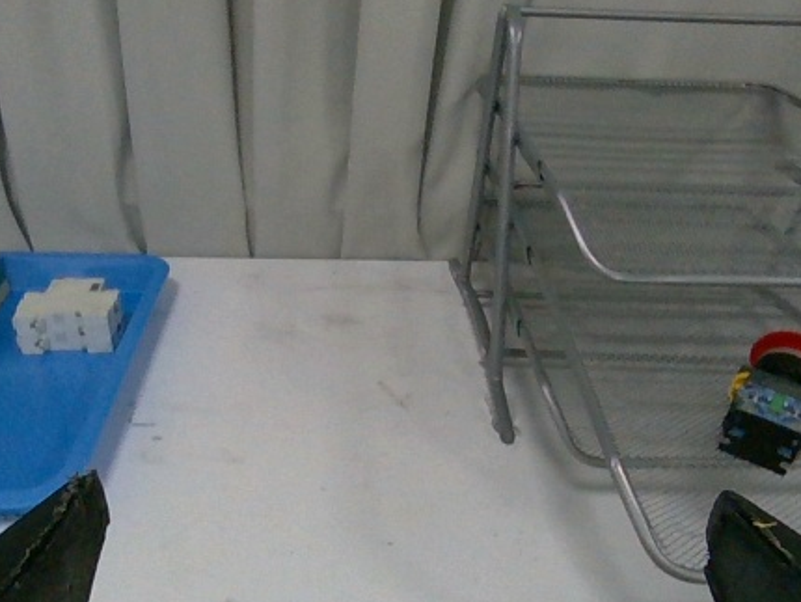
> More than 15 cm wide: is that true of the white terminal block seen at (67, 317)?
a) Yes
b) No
b
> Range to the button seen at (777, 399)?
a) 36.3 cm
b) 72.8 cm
a
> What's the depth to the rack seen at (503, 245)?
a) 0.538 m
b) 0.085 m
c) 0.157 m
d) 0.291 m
a
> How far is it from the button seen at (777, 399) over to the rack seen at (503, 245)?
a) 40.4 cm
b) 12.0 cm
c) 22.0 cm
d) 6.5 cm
c
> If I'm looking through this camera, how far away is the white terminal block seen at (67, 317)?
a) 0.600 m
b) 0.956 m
a
